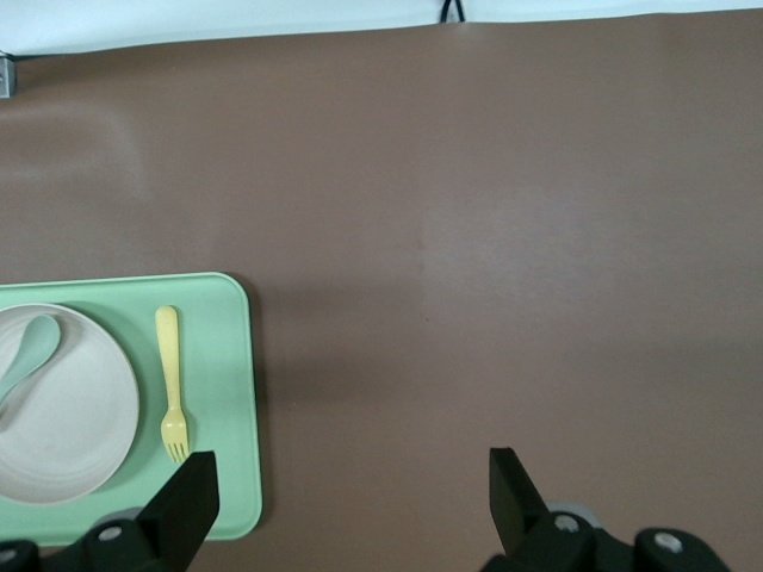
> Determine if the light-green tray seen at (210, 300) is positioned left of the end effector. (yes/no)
yes
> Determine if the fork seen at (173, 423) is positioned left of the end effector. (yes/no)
yes
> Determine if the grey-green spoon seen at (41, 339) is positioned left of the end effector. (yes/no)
yes
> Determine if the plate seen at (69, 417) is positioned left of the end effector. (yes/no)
yes
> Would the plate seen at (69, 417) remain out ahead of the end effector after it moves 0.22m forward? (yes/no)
yes
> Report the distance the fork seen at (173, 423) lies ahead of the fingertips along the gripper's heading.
For the fingertips to be even with the fork seen at (173, 423), the arm must advance 28.3cm.
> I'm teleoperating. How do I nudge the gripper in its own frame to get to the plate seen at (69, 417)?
In the end effector's own frame, reaching the plate seen at (69, 417) takes a move of 30.6cm left, 10.6cm down and 29.2cm forward.
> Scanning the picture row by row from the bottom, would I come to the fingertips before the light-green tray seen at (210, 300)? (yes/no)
Yes.
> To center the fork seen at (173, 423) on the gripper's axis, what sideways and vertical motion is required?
The in-plane displacement from the gripper axis to the fork seen at (173, 423) amounts to 19.6cm left and 10.8cm down.
